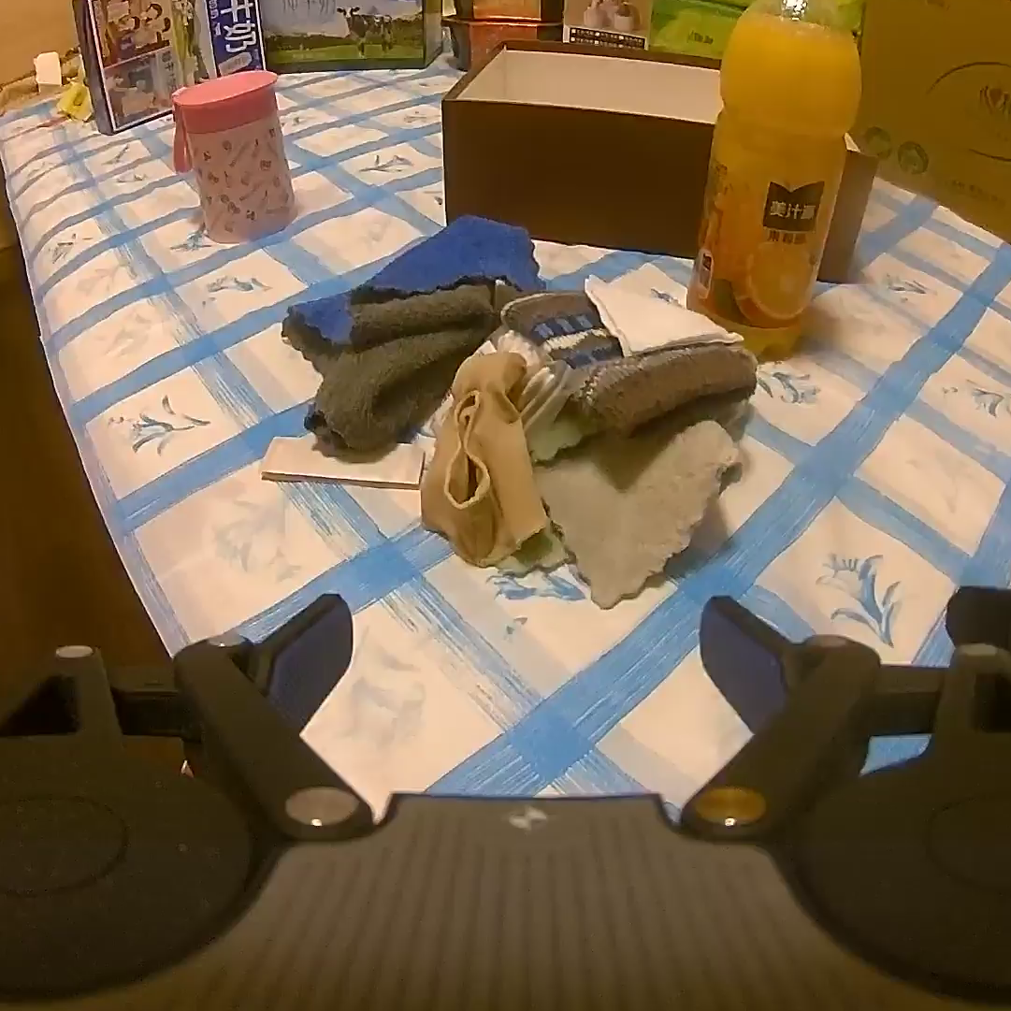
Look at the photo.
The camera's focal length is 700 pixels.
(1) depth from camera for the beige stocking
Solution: Close to 326mm.
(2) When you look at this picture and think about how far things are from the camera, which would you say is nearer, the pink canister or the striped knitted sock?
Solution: Pretty sure it's the striped knitted sock.
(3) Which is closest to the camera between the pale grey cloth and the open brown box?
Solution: The closer one is the pale grey cloth.
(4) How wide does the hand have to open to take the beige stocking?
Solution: 49mm wide.
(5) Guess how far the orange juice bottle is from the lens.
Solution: Somewhere near 369mm.
